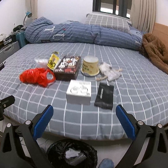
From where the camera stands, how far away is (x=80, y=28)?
700 mm

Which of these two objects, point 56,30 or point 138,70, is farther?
point 56,30

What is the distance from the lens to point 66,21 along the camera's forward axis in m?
0.761

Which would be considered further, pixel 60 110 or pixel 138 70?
pixel 138 70

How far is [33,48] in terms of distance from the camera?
730 millimetres

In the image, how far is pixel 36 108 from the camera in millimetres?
222

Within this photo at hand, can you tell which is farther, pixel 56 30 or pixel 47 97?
pixel 56 30

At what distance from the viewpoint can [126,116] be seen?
0.078 m

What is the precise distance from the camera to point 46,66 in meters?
0.347

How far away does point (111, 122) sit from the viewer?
0.208m

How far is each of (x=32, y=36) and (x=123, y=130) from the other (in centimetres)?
131.3

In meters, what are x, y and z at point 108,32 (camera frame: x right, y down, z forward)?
(0.256, -0.563, 0.699)

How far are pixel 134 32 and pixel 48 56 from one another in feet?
3.630

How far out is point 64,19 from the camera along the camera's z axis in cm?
96.3

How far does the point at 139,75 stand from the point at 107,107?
32.8 centimetres

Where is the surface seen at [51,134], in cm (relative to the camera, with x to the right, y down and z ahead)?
(-10.8, 16.7, 21.2)

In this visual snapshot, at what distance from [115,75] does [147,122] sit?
24.2cm
